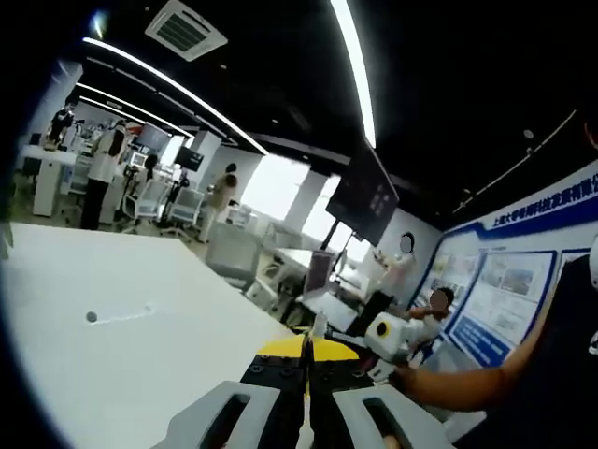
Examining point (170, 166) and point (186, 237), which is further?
point (170, 166)

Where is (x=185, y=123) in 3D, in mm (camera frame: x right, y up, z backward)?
(-4253, 4172, -4830)

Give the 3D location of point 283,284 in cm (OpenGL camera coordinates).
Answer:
(-31.4, -48.9, -237.1)

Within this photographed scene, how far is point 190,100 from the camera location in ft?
10.031

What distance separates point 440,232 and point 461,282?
2359mm

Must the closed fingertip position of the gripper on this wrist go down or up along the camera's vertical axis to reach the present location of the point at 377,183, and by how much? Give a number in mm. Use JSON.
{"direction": "up", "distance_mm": 343}

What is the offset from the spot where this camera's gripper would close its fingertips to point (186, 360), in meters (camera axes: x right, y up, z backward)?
(-0.315, -0.249, -0.249)

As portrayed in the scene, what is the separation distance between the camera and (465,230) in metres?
2.612

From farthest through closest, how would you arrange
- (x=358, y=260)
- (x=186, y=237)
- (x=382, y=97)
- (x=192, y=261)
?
1. (x=358, y=260)
2. (x=186, y=237)
3. (x=382, y=97)
4. (x=192, y=261)

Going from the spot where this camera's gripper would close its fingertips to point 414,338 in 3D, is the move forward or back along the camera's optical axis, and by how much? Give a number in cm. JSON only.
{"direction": "forward", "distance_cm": 12.1}

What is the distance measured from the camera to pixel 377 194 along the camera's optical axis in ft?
3.005

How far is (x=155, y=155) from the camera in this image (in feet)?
6.399

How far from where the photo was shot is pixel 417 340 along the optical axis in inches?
9.71

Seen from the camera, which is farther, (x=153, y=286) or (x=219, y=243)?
(x=219, y=243)

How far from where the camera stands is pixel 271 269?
2.396 meters

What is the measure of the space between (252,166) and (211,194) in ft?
8.846

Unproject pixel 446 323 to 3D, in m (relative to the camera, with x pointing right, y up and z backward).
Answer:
(1.665, -0.955, -1.850)

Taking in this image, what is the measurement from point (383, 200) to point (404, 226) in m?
3.768

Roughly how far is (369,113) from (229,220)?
3689 mm

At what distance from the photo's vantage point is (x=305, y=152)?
425.2cm

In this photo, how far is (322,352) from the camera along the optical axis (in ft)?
0.284

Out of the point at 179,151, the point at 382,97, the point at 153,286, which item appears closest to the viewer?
the point at 153,286

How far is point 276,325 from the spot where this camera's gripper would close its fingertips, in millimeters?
726

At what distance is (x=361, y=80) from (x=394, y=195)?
1.111m

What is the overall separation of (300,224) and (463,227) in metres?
3.763

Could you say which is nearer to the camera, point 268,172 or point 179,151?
point 179,151

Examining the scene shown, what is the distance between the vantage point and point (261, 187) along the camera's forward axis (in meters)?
5.379
